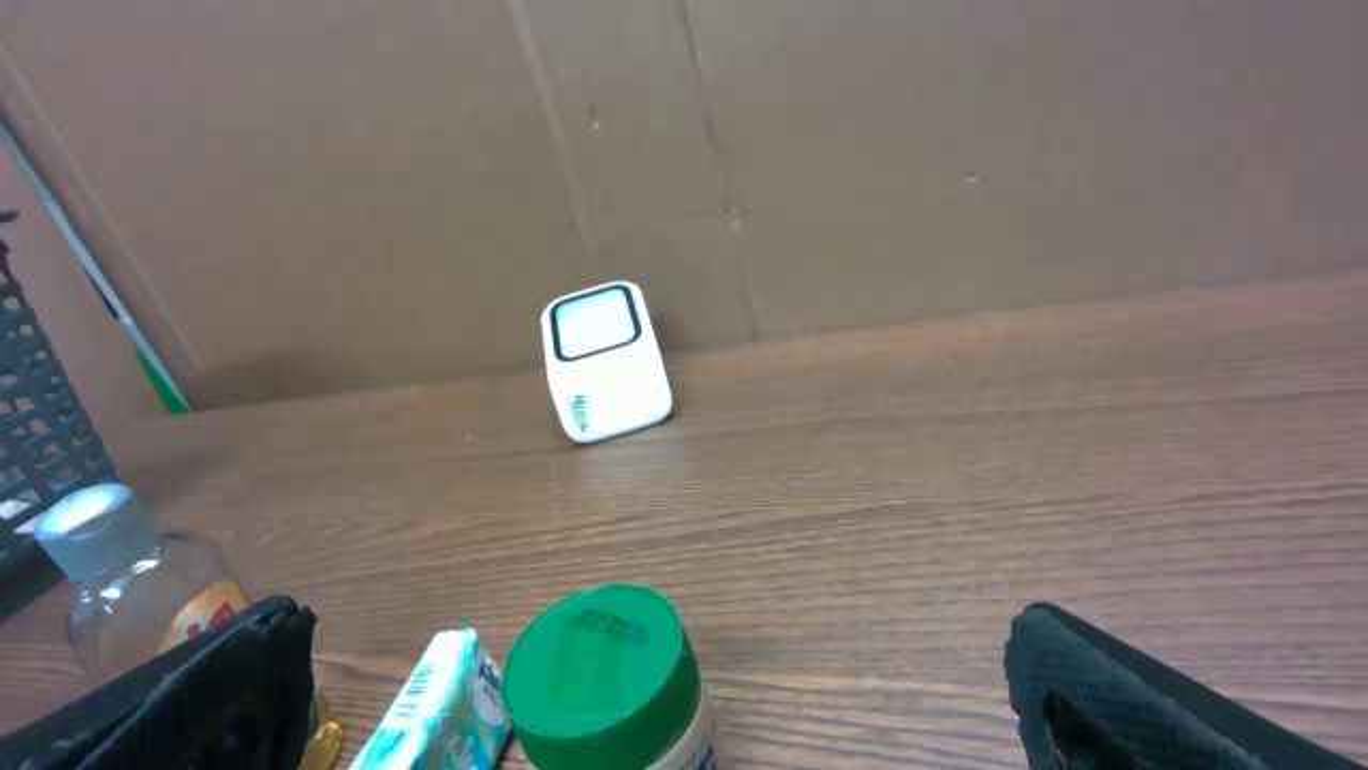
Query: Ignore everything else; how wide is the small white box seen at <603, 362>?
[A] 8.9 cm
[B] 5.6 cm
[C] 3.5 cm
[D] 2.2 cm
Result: A
